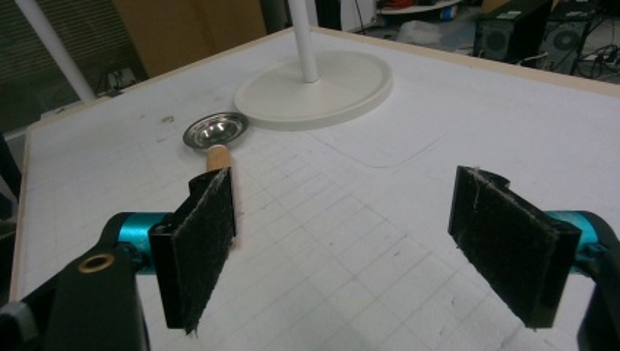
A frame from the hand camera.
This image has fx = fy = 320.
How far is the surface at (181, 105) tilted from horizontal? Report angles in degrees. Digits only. 0
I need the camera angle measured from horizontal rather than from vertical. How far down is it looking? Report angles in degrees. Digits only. 38
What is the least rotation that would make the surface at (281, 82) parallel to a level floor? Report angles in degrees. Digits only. 0
